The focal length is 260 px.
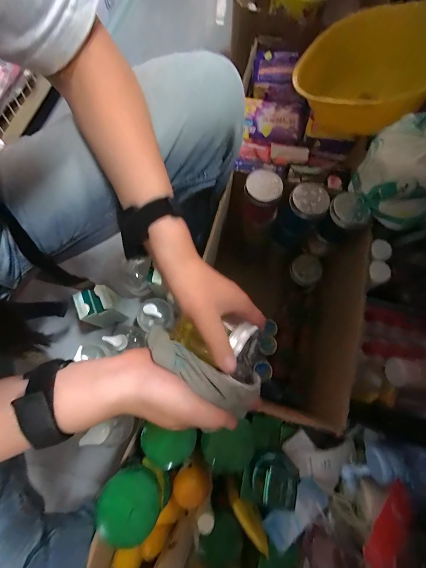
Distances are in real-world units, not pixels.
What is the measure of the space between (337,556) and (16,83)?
1088 millimetres

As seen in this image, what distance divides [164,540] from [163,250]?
47.0cm

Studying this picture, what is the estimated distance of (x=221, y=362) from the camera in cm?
21.7

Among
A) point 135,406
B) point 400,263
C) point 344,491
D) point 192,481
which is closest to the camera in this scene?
point 135,406

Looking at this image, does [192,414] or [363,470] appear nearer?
[192,414]

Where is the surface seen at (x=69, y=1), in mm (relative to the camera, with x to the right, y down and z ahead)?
(-110, -217, 198)

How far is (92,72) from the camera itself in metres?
0.236

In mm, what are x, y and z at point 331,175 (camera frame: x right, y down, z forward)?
(249, -229, 544)

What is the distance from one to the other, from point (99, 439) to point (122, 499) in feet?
0.627

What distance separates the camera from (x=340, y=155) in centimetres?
57.4

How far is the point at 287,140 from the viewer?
1.984ft

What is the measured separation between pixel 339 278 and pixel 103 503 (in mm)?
519

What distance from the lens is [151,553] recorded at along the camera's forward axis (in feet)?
1.312

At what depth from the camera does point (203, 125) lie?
0.307 m

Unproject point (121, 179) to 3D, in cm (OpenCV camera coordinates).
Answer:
(-9.2, -10.5, 26.0)

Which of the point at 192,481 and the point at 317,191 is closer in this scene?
the point at 192,481

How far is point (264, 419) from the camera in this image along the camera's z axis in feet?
1.433

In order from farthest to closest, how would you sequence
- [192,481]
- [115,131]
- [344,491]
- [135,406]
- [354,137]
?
[354,137], [192,481], [344,491], [115,131], [135,406]

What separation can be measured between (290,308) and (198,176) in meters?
0.389

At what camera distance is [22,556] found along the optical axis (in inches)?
8.91

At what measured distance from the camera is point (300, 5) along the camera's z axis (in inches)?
23.09

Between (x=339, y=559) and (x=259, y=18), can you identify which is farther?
(x=259, y=18)

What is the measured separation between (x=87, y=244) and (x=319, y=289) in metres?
0.464
